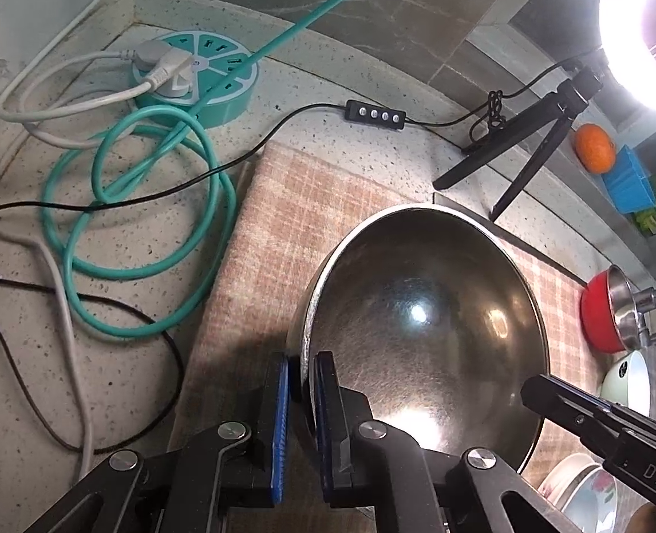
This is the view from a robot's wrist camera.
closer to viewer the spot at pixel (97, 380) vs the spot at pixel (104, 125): The spot at pixel (97, 380)
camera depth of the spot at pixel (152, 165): 231 mm
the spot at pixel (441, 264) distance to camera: 182 mm
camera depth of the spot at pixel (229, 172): 244 mm
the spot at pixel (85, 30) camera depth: 211 mm
